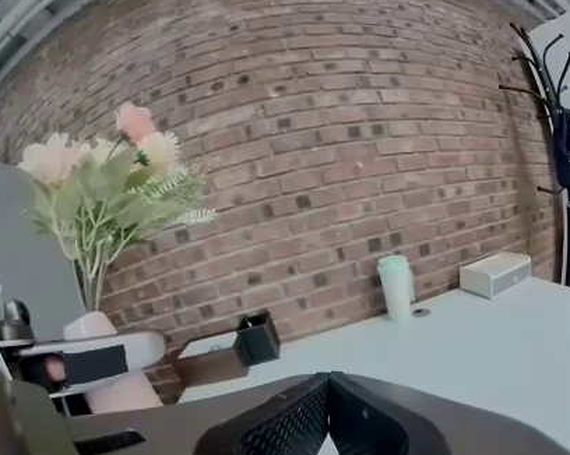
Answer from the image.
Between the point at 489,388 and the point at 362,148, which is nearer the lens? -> the point at 489,388
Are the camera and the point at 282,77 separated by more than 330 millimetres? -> yes
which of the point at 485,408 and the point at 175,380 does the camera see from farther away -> the point at 175,380
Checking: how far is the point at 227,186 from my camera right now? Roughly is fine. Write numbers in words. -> six hundred seventeen millimetres
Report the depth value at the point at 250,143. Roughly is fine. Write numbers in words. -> six hundred seventeen millimetres
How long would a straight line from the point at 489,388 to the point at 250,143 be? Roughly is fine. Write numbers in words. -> eight hundred six millimetres
